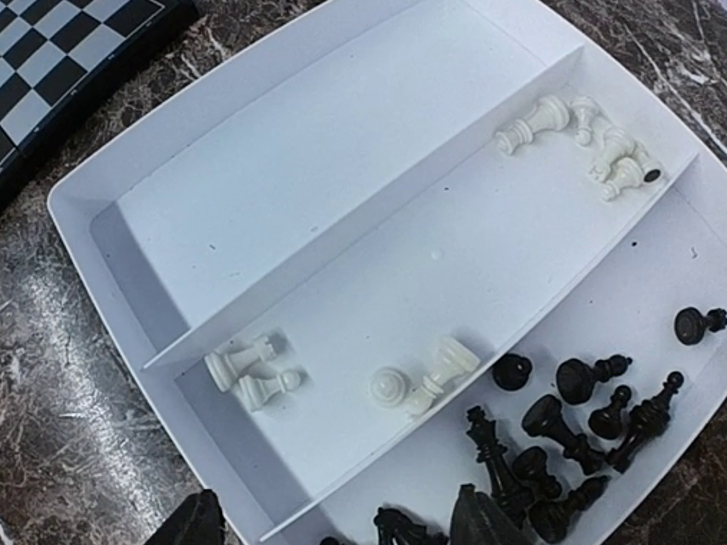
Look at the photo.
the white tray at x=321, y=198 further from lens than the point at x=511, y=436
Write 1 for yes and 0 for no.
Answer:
1
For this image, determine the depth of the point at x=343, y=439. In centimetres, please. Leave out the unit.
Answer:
19.5
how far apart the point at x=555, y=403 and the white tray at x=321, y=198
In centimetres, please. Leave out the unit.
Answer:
13.9
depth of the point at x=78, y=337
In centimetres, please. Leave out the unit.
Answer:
21.4
